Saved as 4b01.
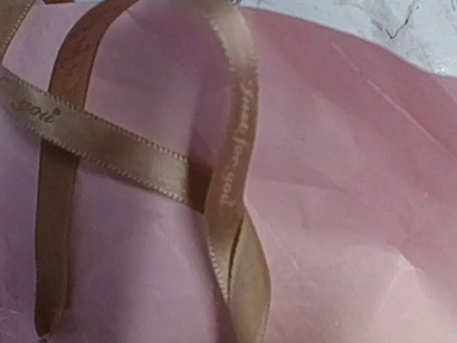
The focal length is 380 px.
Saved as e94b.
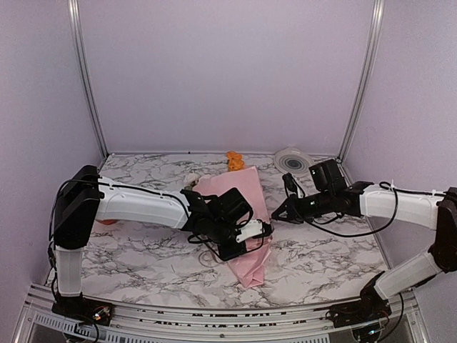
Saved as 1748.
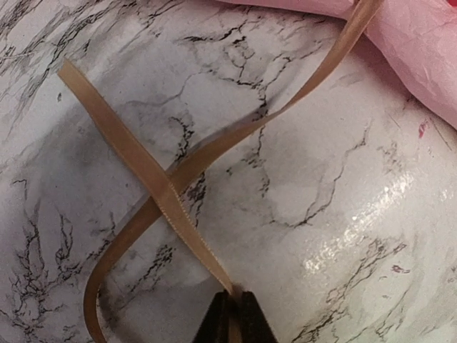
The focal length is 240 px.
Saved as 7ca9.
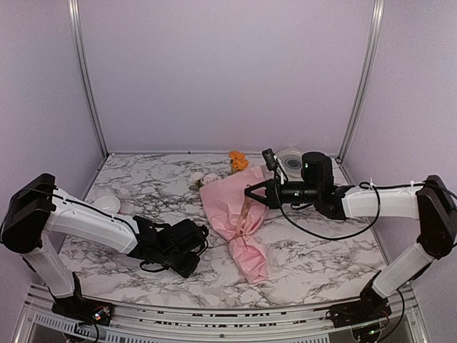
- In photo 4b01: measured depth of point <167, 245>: 95 millimeters
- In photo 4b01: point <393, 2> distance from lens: 132 millimeters
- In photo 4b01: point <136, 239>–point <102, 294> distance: 20 millimeters
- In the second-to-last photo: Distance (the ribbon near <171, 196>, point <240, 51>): 71 millimeters
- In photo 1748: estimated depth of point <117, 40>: 103 millimeters
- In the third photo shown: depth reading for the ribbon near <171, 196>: 98 millimeters
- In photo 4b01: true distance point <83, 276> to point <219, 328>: 41 millimeters
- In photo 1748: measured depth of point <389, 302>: 91 millimeters
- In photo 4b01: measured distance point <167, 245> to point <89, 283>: 28 millimeters
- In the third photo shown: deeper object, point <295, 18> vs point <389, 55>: point <295, 18>
